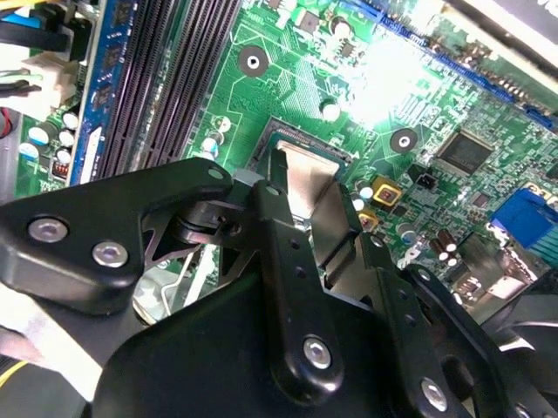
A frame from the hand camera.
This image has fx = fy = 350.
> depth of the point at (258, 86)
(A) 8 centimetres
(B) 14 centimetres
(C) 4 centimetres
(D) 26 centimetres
(B) 14 centimetres
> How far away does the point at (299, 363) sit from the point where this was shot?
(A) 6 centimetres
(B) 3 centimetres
(A) 6 centimetres
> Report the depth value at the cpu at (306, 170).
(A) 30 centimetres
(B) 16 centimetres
(B) 16 centimetres
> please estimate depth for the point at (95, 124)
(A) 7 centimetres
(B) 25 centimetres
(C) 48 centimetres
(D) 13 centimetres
(D) 13 centimetres
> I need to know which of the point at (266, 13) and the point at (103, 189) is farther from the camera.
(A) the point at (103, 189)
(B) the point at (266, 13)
(B) the point at (266, 13)
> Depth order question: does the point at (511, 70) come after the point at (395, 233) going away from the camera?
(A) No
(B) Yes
(A) No
